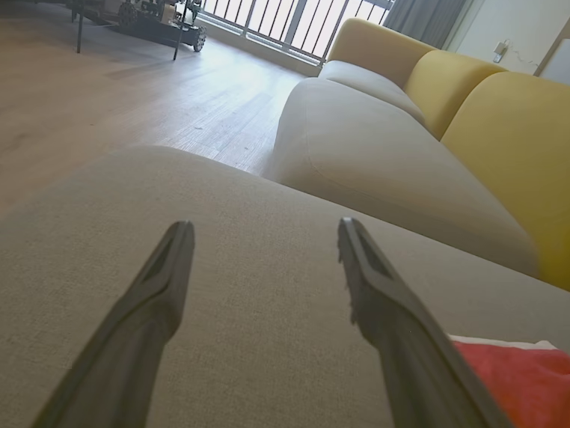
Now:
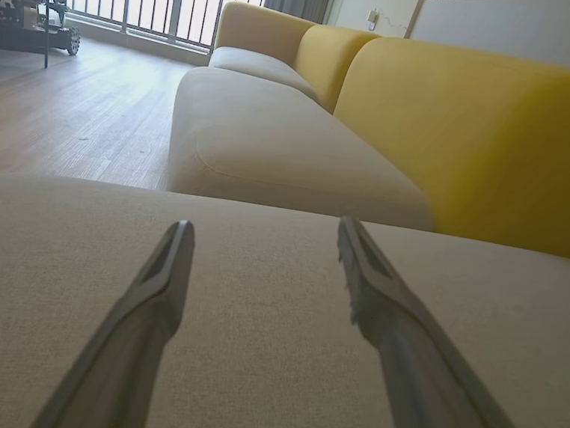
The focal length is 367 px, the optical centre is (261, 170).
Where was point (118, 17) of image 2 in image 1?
[241, 22]
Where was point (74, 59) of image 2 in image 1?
[198, 55]
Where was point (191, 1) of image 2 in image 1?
[311, 13]
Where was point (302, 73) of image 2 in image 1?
[413, 97]
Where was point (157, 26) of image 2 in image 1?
[275, 34]
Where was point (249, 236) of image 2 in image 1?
hidden
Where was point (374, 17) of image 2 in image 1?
[502, 49]
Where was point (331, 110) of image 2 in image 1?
[438, 137]
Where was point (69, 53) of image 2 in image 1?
[194, 49]
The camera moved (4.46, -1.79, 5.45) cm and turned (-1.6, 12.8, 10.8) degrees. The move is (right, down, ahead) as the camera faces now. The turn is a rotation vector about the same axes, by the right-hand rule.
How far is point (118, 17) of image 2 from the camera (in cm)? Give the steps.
Match in image 1: (241, 22)
Lens distortion: small
Corrected for the turn = (241, 22) rotated by (1.6, -12.8, -10.8) degrees = (125, 17)
Disparity in x = 125 - 118 = 7 px, too small to triangulate
Estimated depth ~ 322.5 cm
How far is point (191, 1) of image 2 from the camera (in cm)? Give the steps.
Match in image 1: (311, 13)
Lens distortion: small
Corrected for the turn = (311, 13) rotated by (1.6, -12.8, -10.8) degrees = (197, 1)
Disparity in x = 197 - 191 = 6 px, too small to triangulate
Estimated depth ~ 325.4 cm
